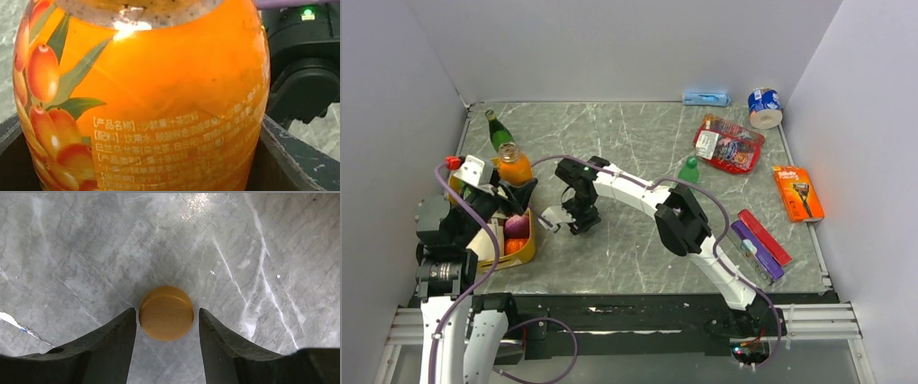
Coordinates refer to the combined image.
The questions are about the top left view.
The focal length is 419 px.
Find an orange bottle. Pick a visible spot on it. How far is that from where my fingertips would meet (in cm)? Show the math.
Where the fingertips would meet: at (149, 108), depth ≈ 14.9 cm
Orange bottle: at (145, 56), depth ≈ 8.2 cm
Forward = object depth - fingertip depth = 8.2 - 14.9 = -6.7 cm
Right of the fingertips ≈ 0.2 cm
Down from the fingertips ≈ -1.8 cm
Distance = √(forward² + right² + down²) = √((-6.7)² + 0.2² + (-1.8)²) = 6.9 cm
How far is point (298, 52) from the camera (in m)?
0.242
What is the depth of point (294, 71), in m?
0.242
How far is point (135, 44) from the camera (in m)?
0.081
